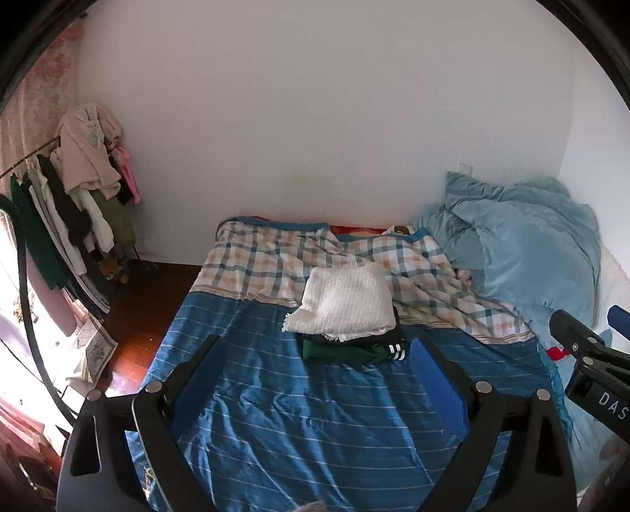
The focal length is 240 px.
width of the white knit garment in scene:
0.30 metres
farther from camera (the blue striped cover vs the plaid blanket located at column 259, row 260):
the plaid blanket
